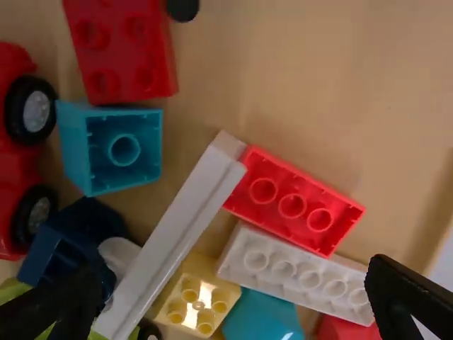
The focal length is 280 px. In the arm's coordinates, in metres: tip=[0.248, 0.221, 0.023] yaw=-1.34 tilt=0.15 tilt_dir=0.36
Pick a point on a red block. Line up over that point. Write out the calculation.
Red block: pixel (294, 200)
Where the gripper would land: (235, 220)
Gap right in the picture: about 0.028 m
Gap up in the picture: about 0.009 m
Picture right, in the arm's axes = (cos(yaw), sin(yaw)) = (cos(-1.34), sin(-1.34)) = (0.229, -0.973)
Picture up, in the arm's axes = (-sin(yaw), cos(yaw)) = (0.973, 0.229)
Move = gap right * picture right + gap up * picture up = 0.028 * (0.229, -0.973) + 0.009 * (0.973, 0.229) = (0.015, -0.025) m
Target = tip + move = (0.248, 0.221) + (0.015, -0.025) = (0.263, 0.196) m
Distance to move = sqrt(0.015^2 + (-0.025)^2) = 0.029 m
Lined up before the move (within 0.02 m)? 0.029 >= 0.02, so no
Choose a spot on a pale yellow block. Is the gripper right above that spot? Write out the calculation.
Pale yellow block: pixel (196, 298)
Where the gripper would land: (235, 220)
Gap right in the picture: about -0.020 m
Gap up in the picture: about -0.040 m
Picture right, in the arm's axes = (cos(yaw), sin(yaw)) = (cos(-1.34), sin(-1.34)) = (0.229, -0.973)
Picture up, in the arm's axes = (-sin(yaw), cos(yaw)) = (0.973, 0.229)
Move = gap right * picture right + gap up * picture up = -0.020 * (0.229, -0.973) + (-0.040) * (0.973, 0.229) = (-0.044, 0.010) m
Target = tip + move = (0.248, 0.221) + (-0.044, 0.010) = (0.204, 0.231) m
Distance to move = sqrt((-0.044)^2 + 0.010^2) = 0.045 m
Lined up (within 0.02 m)? 0.045 >= 0.02, so no
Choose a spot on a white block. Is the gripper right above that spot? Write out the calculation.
White block: pixel (294, 272)
Where the gripper would land: (235, 220)
Gap right in the picture: about 0.030 m
Gap up in the picture: about -0.030 m
Picture right, in the arm's axes = (cos(yaw), sin(yaw)) = (cos(-1.34), sin(-1.34)) = (0.229, -0.973)
Picture up, in the arm's axes = (-sin(yaw), cos(yaw)) = (0.973, 0.229)
Move = gap right * picture right + gap up * picture up = 0.030 * (0.229, -0.973) + (-0.030) * (0.973, 0.229) = (-0.022, -0.036) m
Target = tip + move = (0.248, 0.221) + (-0.022, -0.036) = (0.226, 0.185) m
Distance to move = sqrt((-0.022)^2 + (-0.036)^2) = 0.042 m
Lined up (within 0.02 m)? 0.042 >= 0.02, so no
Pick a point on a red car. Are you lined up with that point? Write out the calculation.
Red car: pixel (21, 142)
Where the gripper would land: (235, 220)
Gap right in the picture: about -0.084 m
Gap up in the picture: about 0.041 m
Picture right, in the arm's axes = (cos(yaw), sin(yaw)) = (cos(-1.34), sin(-1.34)) = (0.229, -0.973)
Picture up, in the arm's axes = (-sin(yaw), cos(yaw)) = (0.973, 0.229)
Move = gap right * picture right + gap up * picture up = -0.084 * (0.229, -0.973) + 0.041 * (0.973, 0.229) = (0.021, 0.091) m
Target = tip + move = (0.248, 0.221) + (0.021, 0.091) = (0.269, 0.312) m
Distance to move = sqrt(0.021^2 + 0.091^2) = 0.093 m
Lined up (within 0.02 m)? 0.093 >= 0.02, so no
